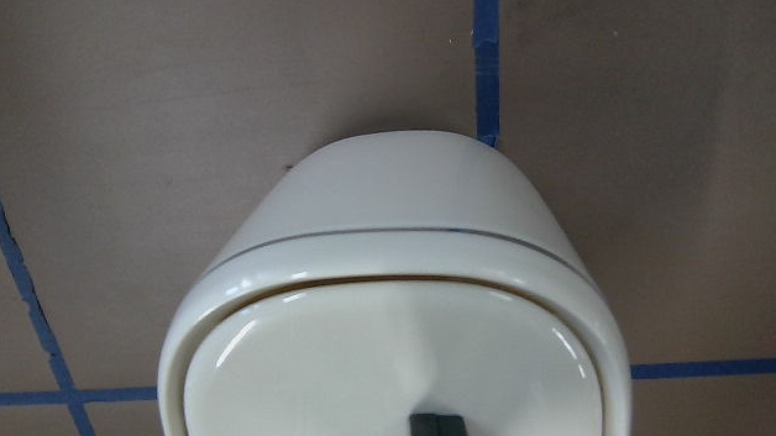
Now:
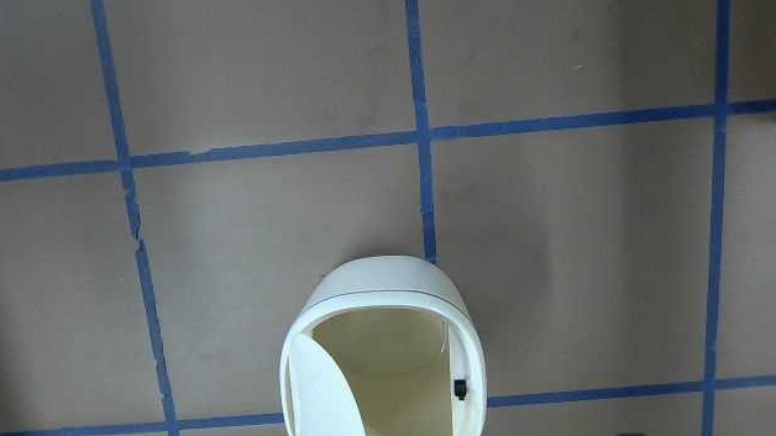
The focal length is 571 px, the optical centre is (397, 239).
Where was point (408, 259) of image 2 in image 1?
[446, 141]
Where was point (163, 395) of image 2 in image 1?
[49, 354]
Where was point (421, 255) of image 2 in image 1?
[471, 129]
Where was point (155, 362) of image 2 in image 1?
[25, 306]
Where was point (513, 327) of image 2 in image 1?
[628, 261]
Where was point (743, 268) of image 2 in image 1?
out of view
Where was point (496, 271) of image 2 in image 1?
[610, 160]
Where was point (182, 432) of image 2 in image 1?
[89, 407]
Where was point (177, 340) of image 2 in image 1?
[53, 272]
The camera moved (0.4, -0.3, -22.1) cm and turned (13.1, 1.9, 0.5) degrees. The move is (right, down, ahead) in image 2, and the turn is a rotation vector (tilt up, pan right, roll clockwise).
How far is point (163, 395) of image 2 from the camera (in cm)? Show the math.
In image 1: (49, 354)
Lens distortion: small
Without the rotation = (49, 354) rotated by (-13.1, -1.9, -0.5) degrees = (-5, 507)
Parallax in x = -5 − 163 = -168 px
Pixels from centre = -5 − 397 = -402 px
Depth = (focal length × move right − pixels from centre × move ahead) ÷ parallax = (571 × 0.4 − (-402) × (-22.1)) ÷ (-168) = (228.4 − 8884.2) ÷ (-168) = -8655.8 ÷ (-168) = 51.5 cm
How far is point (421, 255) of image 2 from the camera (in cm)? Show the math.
In image 1: (471, 129)
Lens distortion: small
Without the rotation = (471, 129) rotated by (-13.1, -1.9, -0.5) degrees = (450, 261)
Parallax in x = 450 − 421 = 29 px
Pixels from centre = 450 − 397 = 53 px
Depth = (focal length × move right − pixels from centre × move ahead) ÷ parallax = (571 × 0.4 − 53 × (-22.1)) ÷ 29 = (228.4 − (-1171.3)) ÷ 29 = 1399.7 ÷ 29 = 48.3 cm
